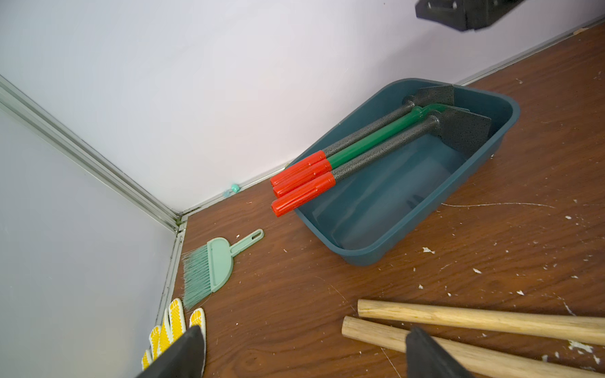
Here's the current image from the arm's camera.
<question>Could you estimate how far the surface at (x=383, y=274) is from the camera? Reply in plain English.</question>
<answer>Its depth is about 33.0 cm.</answer>
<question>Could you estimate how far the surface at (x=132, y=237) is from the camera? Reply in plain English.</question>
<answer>Its depth is about 50.8 cm.</answer>
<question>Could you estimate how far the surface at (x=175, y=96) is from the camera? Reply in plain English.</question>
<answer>Its depth is about 45.9 cm.</answer>
